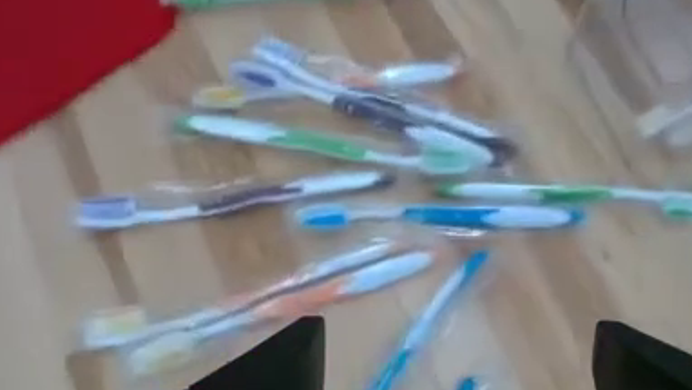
Work out how far the spot at [48, 214] is from the camera's viewpoint. (in cm) ~35cm
Is the spot at [390, 267] at less than 20cm from the camera? Answer yes or no. no
Determine the distance from the spot at [205, 173] to the spot at [390, 267]. (in cm) ~13cm
Out of the spot at [13, 321] and the spot at [451, 66], which is closer in? the spot at [13, 321]
If I'm looking through this camera, how far away is the spot at [332, 198]? (in cm) ~37cm
